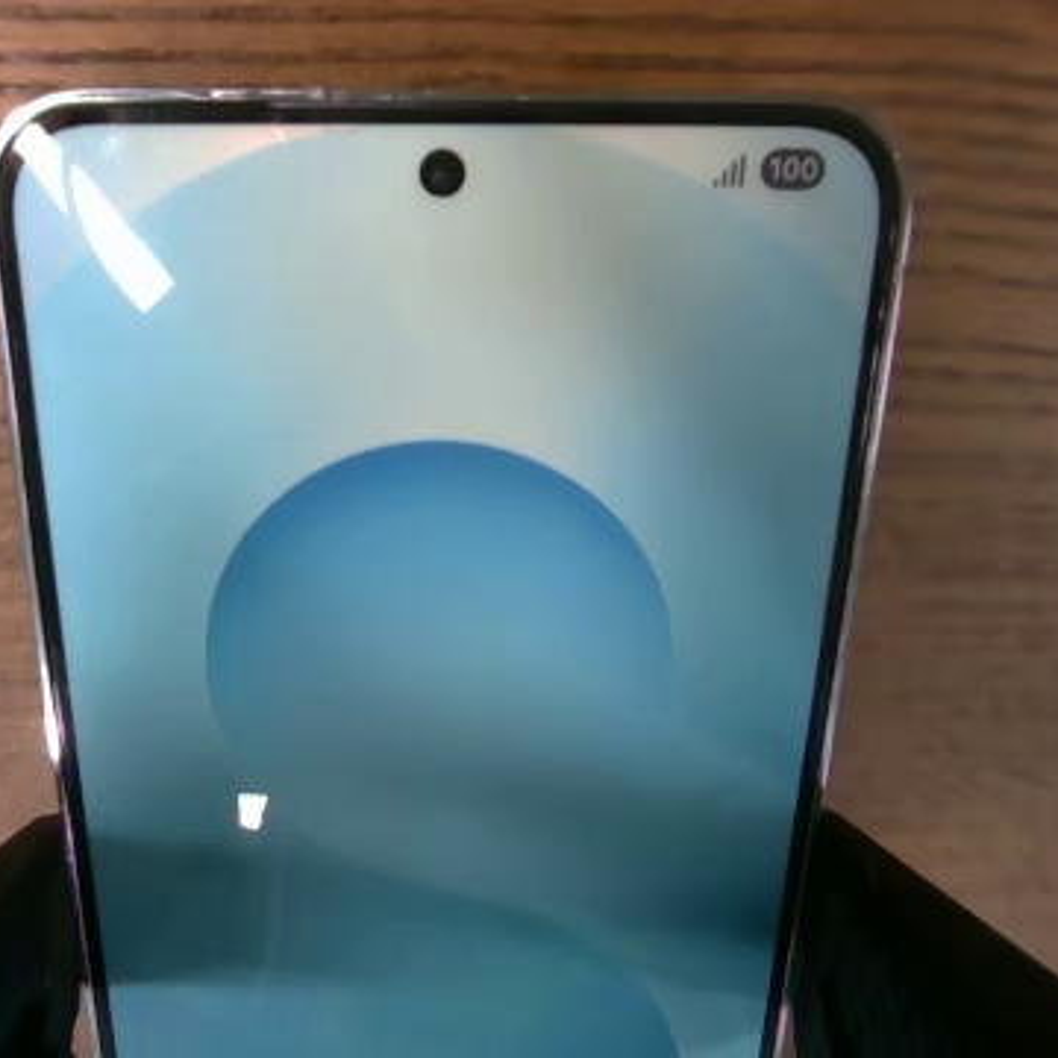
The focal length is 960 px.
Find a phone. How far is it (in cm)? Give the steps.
Position in the image: (445, 348)
Endpoints: (33, 574), (850, 574)
Size in the image = 850 - 33 = 817 px
True size ≈ 7.2 cm
Distance = focal length · true size / size in the image = 960 · 7.2 / 817 = 8.5 cm
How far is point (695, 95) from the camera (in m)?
0.080
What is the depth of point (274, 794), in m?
0.090
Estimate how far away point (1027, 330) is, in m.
0.091
